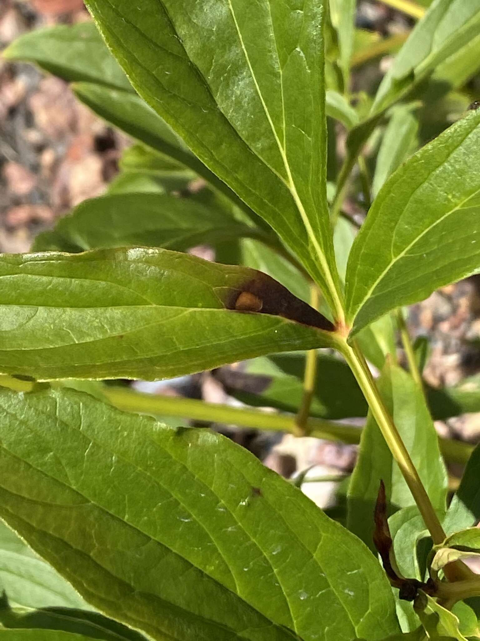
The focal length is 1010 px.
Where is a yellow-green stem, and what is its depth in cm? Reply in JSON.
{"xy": [393, 440], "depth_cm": 25.2}
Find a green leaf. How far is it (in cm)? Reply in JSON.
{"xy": [141, 223], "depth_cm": 33.9}
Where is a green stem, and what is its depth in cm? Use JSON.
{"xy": [225, 414], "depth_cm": 32.8}
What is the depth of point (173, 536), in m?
0.229
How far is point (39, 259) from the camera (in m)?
0.239
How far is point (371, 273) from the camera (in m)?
0.244
